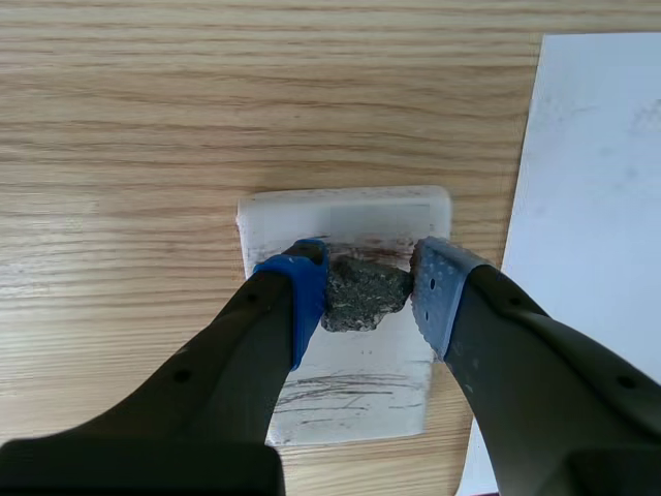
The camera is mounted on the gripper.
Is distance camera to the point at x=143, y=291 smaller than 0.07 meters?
No
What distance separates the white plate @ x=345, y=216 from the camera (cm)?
Approximately 11.3 centimeters
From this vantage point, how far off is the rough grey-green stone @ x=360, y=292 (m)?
Approximately 0.129 meters
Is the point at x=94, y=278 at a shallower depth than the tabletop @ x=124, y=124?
No
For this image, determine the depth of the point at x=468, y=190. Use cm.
Approximately 12.7 centimeters
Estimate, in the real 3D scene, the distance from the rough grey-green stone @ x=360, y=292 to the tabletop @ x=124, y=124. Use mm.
Approximately 84 millimeters
